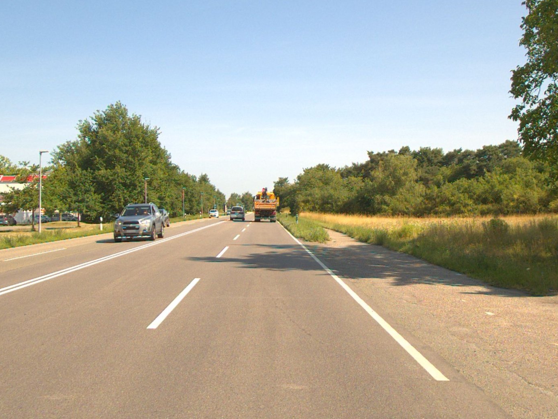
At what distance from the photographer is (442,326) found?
9079 millimetres

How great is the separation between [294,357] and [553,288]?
849 centimetres

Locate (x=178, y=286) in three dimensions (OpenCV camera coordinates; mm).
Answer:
(-1983, 1440, 12827)

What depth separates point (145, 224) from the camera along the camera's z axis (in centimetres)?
3078

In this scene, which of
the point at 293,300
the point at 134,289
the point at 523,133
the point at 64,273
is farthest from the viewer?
the point at 523,133

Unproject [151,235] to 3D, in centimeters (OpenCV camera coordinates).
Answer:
(-608, 117, 3096)

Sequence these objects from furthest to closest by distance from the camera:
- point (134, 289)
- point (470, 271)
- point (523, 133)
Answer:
point (523, 133)
point (470, 271)
point (134, 289)

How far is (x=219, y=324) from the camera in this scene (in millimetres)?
8811

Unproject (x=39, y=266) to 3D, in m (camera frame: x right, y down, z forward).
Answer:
(-6.41, 1.45, 17.42)

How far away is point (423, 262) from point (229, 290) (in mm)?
9346

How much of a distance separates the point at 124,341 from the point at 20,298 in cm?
405

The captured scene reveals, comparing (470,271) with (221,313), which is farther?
(470,271)

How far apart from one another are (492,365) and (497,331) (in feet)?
7.22

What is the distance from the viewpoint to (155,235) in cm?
3110

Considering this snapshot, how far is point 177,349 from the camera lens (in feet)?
23.3

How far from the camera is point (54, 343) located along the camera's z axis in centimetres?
743

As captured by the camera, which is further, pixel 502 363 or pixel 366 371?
pixel 502 363

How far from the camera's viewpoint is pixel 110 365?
6392 mm

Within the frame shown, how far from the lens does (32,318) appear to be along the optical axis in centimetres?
895

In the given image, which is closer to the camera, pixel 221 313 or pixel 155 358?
pixel 155 358

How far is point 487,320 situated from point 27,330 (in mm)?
6473

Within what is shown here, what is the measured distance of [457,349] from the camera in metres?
7.48

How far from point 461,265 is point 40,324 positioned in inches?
476
